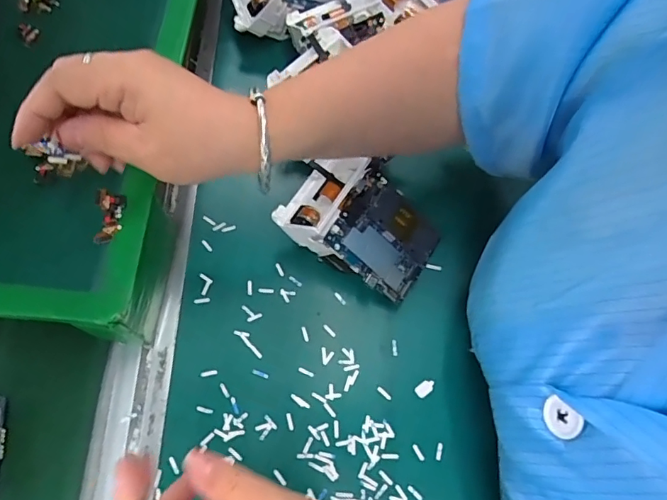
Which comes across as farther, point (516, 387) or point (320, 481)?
point (320, 481)

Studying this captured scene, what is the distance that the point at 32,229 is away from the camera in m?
0.296

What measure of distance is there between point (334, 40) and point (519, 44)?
0.179 meters

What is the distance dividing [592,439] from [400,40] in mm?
233

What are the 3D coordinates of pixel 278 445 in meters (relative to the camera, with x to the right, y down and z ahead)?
(-0.038, 0.136, 0.344)

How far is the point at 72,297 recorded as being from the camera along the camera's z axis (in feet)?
0.930

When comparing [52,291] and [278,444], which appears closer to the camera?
[52,291]

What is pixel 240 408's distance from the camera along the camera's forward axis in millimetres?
351

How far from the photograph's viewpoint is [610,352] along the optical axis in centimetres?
22.6

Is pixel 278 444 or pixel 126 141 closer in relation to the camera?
pixel 126 141

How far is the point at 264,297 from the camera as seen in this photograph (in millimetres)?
383

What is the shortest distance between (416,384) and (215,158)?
21.8 centimetres

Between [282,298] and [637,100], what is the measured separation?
25.7 cm

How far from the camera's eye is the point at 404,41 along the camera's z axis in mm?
301

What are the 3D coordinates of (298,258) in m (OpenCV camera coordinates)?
(-0.028, 0.007, 0.396)

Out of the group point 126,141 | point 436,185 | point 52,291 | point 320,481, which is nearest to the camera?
point 126,141

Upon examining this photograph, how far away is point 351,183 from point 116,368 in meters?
0.218

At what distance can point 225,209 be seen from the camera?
0.406 metres

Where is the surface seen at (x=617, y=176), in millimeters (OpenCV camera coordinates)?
(126, -33, 227)

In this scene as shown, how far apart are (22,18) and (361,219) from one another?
0.292 metres

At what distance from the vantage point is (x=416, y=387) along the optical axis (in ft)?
1.204

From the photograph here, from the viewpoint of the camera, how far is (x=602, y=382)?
0.738 feet

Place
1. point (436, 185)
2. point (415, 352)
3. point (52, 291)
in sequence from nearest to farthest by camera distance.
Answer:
point (52, 291) → point (415, 352) → point (436, 185)
